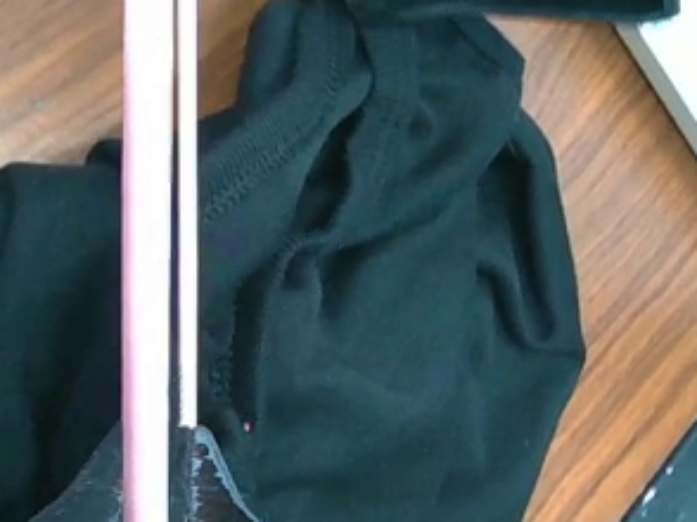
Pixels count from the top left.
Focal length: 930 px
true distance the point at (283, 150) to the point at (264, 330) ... 4.5 centimeters
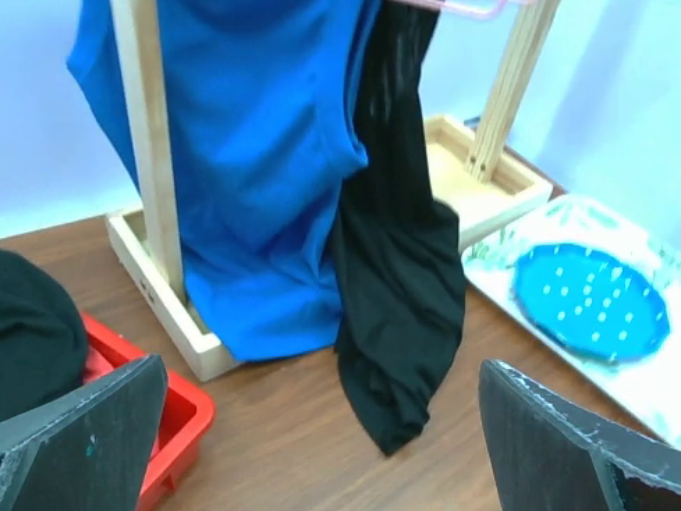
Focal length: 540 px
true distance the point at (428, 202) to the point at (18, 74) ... 46.2 centimeters
